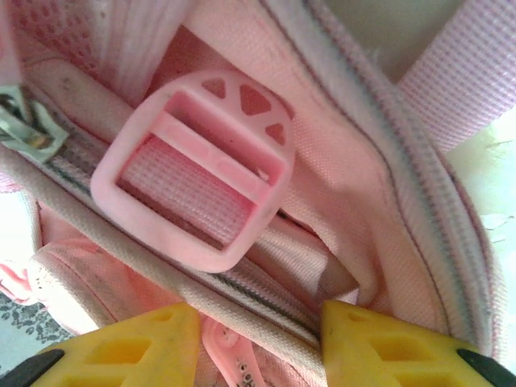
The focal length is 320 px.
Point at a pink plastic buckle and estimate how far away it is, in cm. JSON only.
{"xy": [194, 173], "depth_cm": 6.0}
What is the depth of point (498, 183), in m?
0.08
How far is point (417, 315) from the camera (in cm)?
7.2
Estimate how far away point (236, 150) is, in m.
0.06
